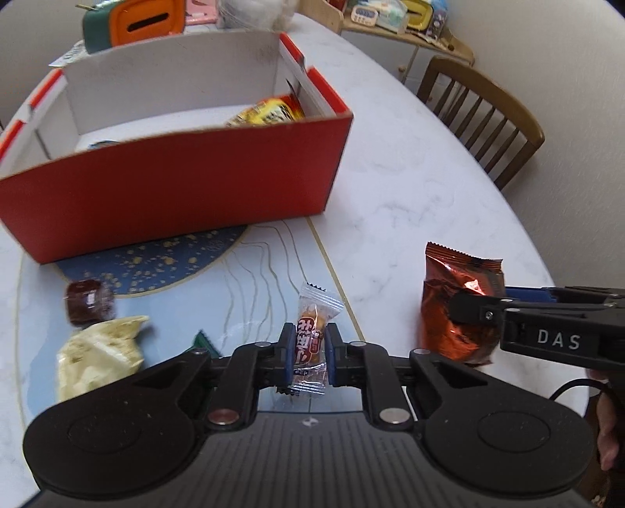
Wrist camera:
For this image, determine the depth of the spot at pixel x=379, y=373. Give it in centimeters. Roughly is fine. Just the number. 8
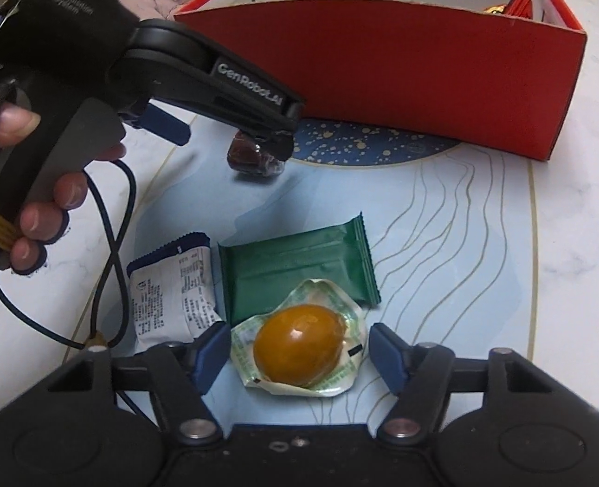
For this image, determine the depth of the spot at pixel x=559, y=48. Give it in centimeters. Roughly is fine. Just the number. 12
